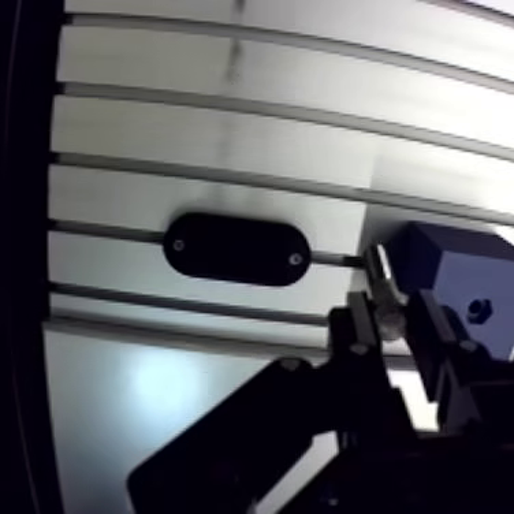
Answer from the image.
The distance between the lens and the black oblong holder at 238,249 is 359 millimeters.
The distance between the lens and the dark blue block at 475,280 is 320 millimeters.
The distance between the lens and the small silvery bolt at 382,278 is 187 millimeters.
